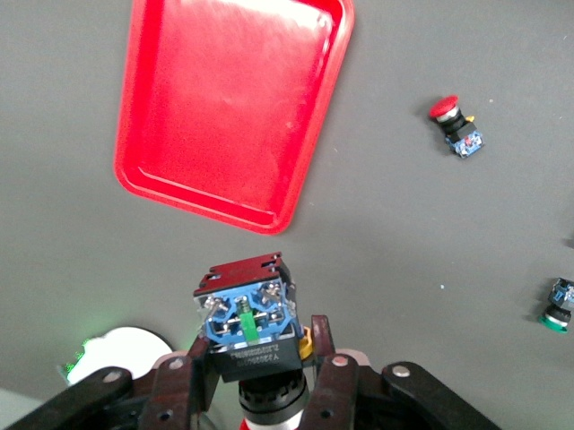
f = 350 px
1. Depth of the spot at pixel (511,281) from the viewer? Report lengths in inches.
20.7 inches
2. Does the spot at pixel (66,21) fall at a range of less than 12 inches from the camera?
no
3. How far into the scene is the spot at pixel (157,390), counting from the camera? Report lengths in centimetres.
9.9 centimetres
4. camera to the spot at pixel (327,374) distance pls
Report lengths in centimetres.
10.8 centimetres
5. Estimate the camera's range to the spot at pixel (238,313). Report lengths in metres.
0.129 metres
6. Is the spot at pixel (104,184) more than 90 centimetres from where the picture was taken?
no
